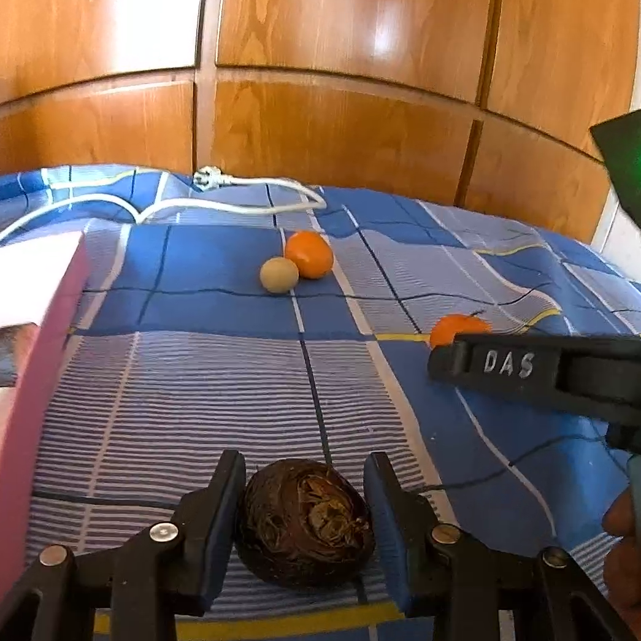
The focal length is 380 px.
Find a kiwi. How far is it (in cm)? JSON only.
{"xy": [279, 273], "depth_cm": 24.4}
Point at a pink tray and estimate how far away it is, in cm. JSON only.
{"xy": [24, 426], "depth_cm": 11.3}
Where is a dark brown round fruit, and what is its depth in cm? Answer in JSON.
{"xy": [305, 528], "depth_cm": 9.2}
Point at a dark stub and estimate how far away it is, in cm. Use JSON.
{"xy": [3, 355], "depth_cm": 12.7}
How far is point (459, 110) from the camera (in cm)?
41.7
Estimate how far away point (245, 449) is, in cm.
14.8
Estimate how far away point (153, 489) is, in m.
0.126
